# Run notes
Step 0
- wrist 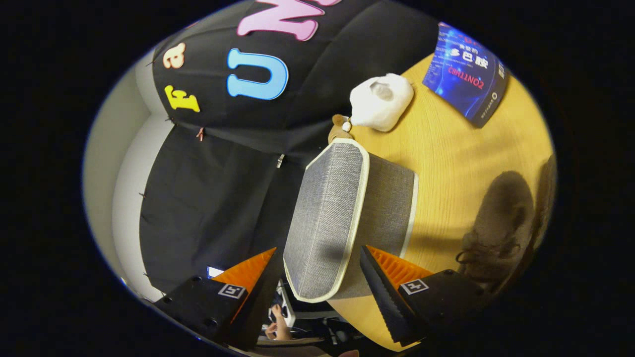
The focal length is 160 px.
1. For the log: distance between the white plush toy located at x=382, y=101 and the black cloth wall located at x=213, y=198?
about 120.3 centimetres
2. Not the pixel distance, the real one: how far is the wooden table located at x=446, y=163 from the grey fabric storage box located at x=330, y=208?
about 21.8 centimetres
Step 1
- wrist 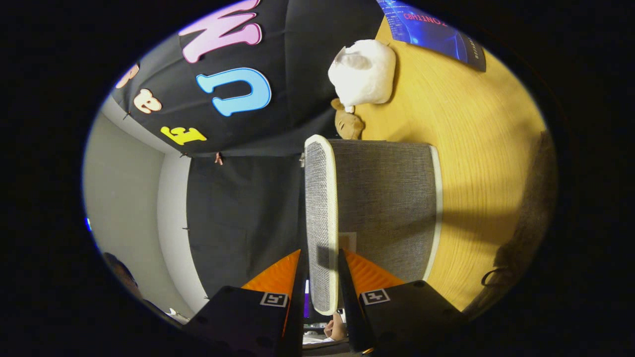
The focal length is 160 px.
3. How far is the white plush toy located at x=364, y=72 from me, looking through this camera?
about 21.3 centimetres
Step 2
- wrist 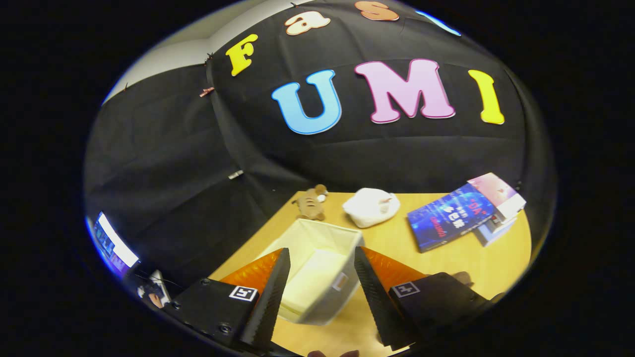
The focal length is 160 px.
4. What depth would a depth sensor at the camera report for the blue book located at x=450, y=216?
about 36.3 centimetres
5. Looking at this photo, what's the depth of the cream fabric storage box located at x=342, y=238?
about 39.1 centimetres
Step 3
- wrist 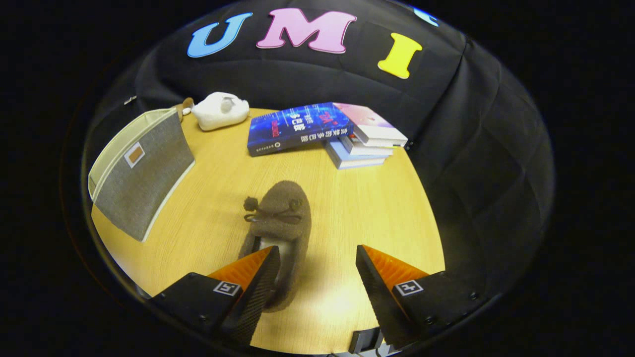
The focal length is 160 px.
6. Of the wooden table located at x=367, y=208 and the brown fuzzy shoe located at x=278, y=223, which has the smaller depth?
the brown fuzzy shoe
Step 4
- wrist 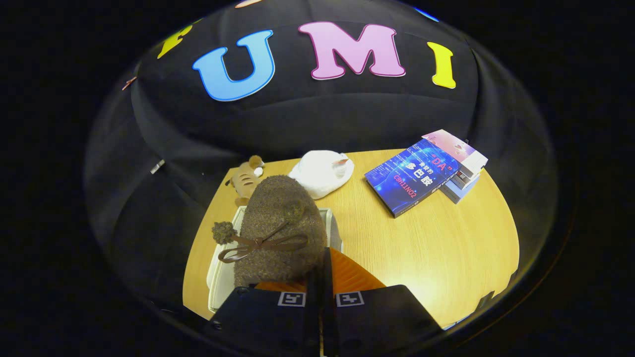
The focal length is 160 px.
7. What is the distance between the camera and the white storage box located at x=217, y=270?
about 19.8 centimetres
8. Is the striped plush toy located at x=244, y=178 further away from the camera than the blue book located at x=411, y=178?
yes
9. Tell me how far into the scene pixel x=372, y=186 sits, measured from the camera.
about 49.2 centimetres
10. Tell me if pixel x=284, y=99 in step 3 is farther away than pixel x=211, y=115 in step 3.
yes
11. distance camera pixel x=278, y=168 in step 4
about 64.7 centimetres
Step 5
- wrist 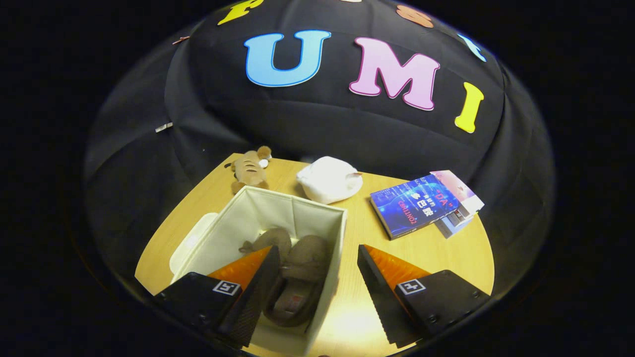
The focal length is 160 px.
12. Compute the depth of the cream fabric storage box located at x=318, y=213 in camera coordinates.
about 27.7 centimetres
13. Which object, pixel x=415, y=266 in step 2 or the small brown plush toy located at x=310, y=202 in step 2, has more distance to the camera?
the small brown plush toy located at x=310, y=202 in step 2
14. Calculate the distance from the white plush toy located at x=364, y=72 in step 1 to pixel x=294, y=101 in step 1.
about 52.7 centimetres
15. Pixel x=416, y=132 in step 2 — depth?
about 54.7 centimetres
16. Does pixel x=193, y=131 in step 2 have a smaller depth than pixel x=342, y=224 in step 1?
no
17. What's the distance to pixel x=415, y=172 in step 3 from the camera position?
about 48.5 centimetres
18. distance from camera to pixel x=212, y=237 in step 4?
about 45.0 centimetres
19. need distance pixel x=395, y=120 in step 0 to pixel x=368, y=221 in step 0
about 28.5 centimetres
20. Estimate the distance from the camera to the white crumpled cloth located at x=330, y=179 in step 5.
about 42.1 centimetres
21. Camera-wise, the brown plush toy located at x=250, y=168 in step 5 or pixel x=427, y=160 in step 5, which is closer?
the brown plush toy located at x=250, y=168 in step 5
